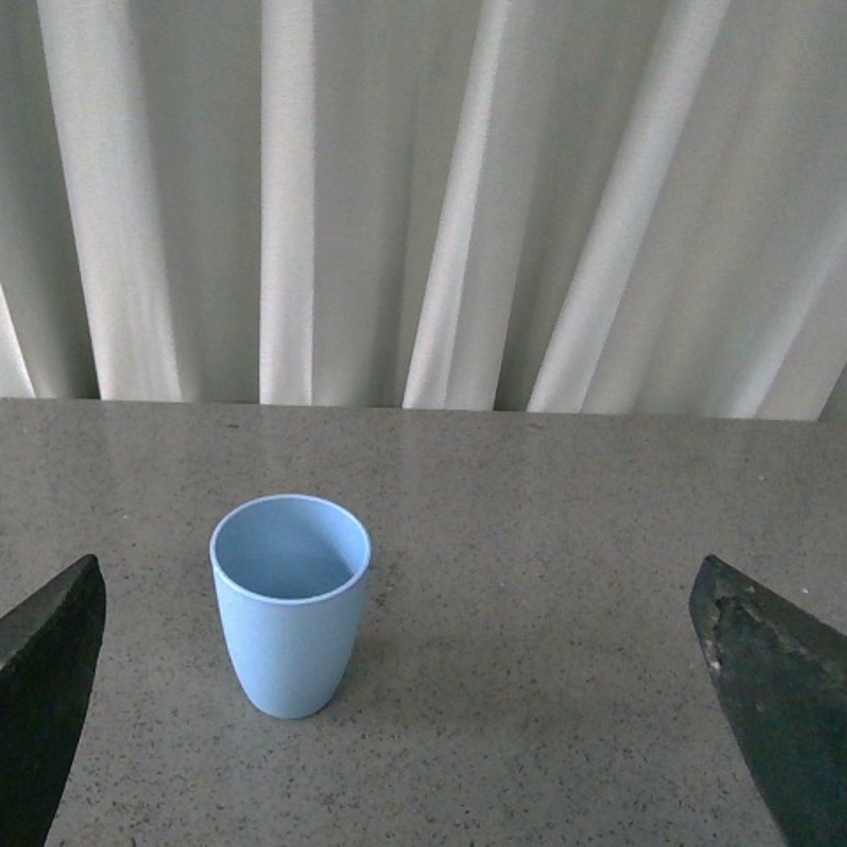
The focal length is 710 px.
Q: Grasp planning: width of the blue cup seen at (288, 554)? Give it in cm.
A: 7cm.
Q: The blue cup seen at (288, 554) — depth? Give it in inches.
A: 15in.
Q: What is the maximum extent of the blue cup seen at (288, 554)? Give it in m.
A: 0.12m.
